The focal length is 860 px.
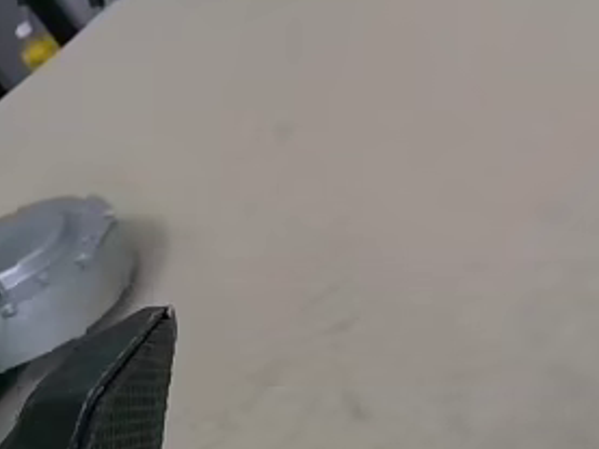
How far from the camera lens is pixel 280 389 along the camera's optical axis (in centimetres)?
27.6

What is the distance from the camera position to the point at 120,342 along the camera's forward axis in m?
0.095

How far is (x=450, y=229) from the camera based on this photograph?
11.36 inches

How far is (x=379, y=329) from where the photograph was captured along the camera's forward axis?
0.271 metres

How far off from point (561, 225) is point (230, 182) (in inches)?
7.01

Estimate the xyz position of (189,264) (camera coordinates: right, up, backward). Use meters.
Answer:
(-0.046, -0.017, -0.363)

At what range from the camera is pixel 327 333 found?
11.15 inches

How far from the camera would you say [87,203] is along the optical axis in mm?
375

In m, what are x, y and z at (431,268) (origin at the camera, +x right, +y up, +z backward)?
(0.044, -0.014, -0.280)

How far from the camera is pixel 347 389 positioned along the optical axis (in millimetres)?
260

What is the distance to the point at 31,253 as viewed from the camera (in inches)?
13.59

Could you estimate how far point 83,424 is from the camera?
3.11 inches

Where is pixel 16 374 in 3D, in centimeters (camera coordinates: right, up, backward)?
(-11.8, -6.3, -36.7)
